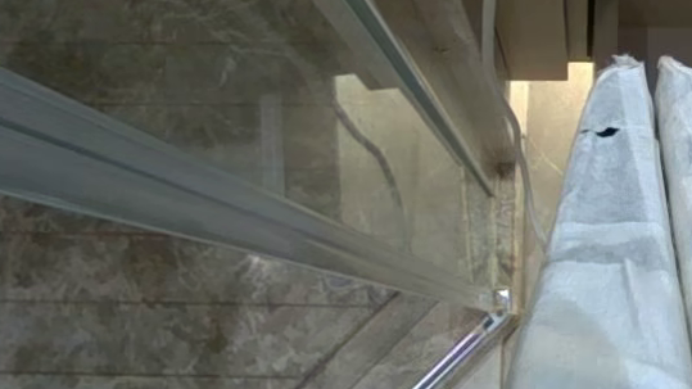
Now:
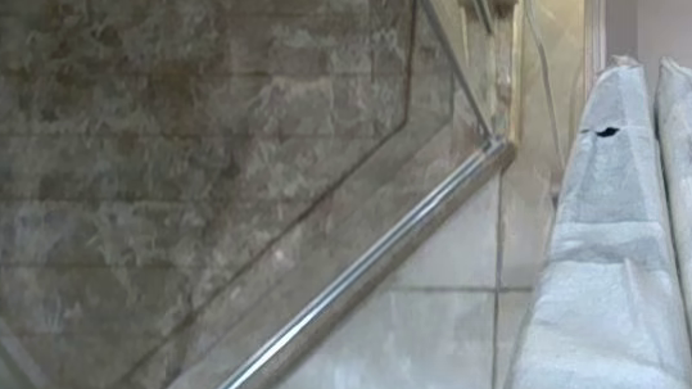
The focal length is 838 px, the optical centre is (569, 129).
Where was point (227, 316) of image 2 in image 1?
out of view
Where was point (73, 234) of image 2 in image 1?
out of view
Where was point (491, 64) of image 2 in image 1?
[491, 229]
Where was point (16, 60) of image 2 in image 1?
out of view
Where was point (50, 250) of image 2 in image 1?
out of view
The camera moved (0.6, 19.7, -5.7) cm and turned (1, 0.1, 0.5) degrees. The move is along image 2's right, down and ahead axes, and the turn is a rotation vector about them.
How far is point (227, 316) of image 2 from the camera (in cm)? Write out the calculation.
Same point in image 1: out of view, so can't triangulate
Depth by eye ≈ 89.2 cm
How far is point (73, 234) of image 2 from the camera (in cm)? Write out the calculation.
Same point in image 1: out of view, so can't triangulate
Depth by eye ≈ 90.8 cm
